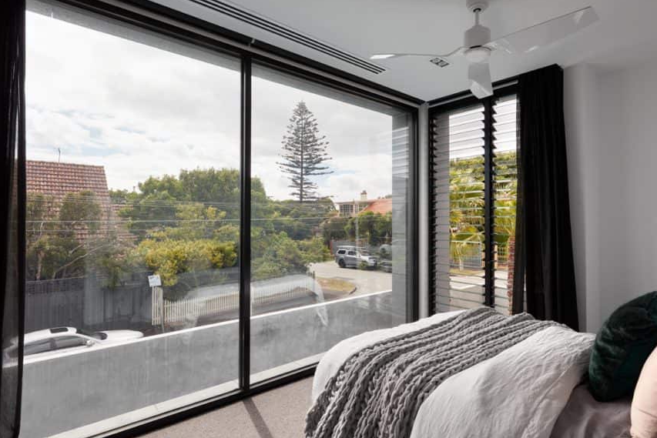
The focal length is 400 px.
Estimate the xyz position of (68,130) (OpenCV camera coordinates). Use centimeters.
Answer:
(-145, -50, 234)

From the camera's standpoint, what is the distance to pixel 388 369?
5.60ft

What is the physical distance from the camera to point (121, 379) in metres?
2.53

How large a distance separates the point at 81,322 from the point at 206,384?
94cm

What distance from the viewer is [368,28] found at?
2.66 metres

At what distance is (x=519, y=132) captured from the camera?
342 cm

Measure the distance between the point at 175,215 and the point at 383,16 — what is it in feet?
6.07

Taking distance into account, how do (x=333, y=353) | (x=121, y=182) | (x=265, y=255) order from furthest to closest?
1. (x=265, y=255)
2. (x=121, y=182)
3. (x=333, y=353)

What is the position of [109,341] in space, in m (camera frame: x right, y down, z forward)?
(-1.31, 0.74, 2.48)

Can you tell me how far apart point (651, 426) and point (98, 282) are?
2688 millimetres

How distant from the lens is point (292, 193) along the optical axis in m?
3.31

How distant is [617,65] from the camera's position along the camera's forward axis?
10.0 feet

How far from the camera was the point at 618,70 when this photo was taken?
10.3 ft

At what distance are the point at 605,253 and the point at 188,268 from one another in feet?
10.9

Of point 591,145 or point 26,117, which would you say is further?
point 591,145

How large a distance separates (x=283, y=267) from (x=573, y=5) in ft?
8.70

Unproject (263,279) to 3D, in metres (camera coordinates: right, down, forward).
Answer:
(-0.50, 0.48, 3.14)

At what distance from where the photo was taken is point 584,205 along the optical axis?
3111 mm

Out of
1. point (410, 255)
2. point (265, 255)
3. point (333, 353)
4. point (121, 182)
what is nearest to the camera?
point (333, 353)

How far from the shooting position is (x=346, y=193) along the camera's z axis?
374 cm

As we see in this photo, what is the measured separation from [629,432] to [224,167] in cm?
265

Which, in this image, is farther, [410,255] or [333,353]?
[410,255]
